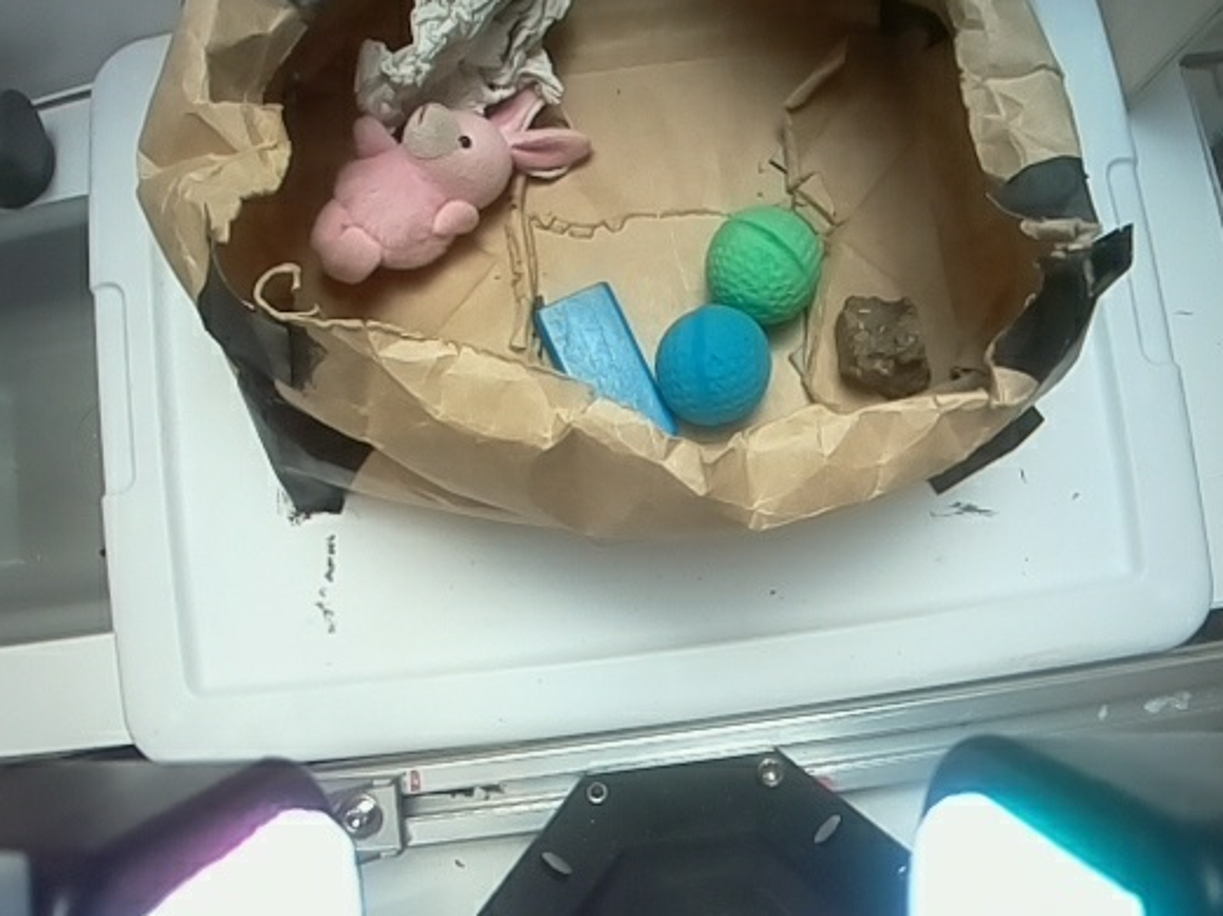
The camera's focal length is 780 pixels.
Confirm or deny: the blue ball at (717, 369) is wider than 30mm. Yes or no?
Yes
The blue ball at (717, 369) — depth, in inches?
10.6in
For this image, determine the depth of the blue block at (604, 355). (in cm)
28.2cm
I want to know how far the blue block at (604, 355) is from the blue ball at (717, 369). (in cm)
4.2cm
